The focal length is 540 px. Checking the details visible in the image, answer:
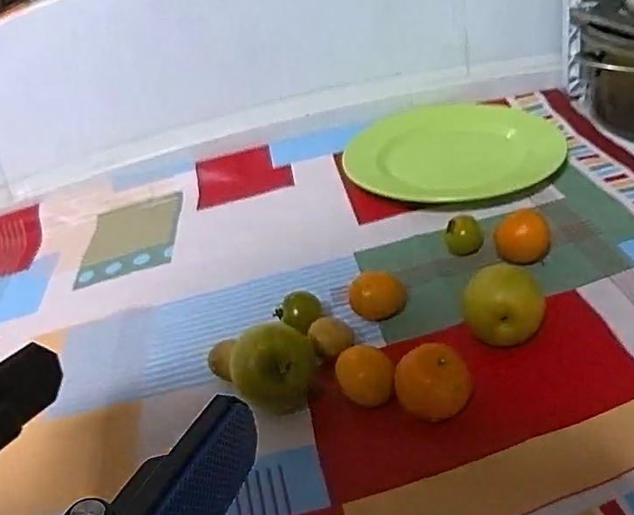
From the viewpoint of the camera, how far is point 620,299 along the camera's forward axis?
0.31 m

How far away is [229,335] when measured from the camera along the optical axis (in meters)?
0.38

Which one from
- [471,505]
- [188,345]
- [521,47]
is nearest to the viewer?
[471,505]

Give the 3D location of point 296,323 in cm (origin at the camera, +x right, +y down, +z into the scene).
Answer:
(-1.4, 4.3, 35.0)

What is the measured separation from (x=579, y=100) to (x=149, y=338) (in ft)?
1.82

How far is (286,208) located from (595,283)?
0.29 meters

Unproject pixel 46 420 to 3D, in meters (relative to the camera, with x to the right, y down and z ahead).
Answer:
(-0.203, 0.114, 0.343)

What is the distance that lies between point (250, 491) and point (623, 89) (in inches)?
19.71

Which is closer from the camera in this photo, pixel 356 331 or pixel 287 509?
pixel 287 509

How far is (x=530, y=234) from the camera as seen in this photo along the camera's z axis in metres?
0.35

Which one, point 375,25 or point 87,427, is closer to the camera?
point 87,427

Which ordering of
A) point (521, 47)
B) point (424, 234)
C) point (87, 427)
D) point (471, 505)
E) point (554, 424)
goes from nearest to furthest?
point (471, 505) → point (554, 424) → point (87, 427) → point (424, 234) → point (521, 47)

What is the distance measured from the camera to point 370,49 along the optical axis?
1.902ft

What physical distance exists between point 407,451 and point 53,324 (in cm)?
33.4

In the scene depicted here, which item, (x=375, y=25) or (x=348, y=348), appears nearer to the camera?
(x=348, y=348)

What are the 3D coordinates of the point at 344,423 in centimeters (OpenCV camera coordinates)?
(1.2, 9.2, 29.1)

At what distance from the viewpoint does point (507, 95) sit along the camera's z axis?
60.4 centimetres

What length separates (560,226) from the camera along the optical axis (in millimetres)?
396

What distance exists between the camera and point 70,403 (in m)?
0.35

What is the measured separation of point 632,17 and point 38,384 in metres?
0.58

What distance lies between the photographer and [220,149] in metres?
0.60

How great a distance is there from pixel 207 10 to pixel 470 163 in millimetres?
328

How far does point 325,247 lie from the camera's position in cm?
44.1
